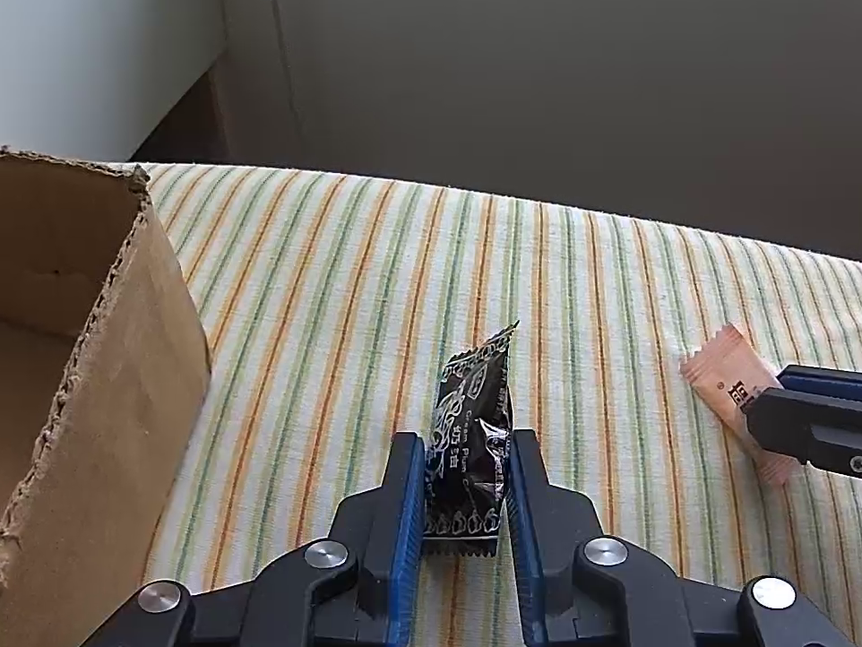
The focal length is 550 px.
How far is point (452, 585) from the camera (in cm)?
11.4
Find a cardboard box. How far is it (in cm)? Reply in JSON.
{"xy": [4, 311], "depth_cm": 13.6}
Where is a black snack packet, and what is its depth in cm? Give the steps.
Location: (462, 456)
Endpoints: (431, 434), (507, 441)
Apparent size = sqrt((507 - 431)**2 + (441 - 434)**2) = 76 px
True size ~ 1.7 cm
Distance from the camera = focal length * true size / apparent size = 550 * 1.7 / 76 = 12.3 cm
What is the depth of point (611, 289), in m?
0.178
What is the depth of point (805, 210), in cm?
61.4
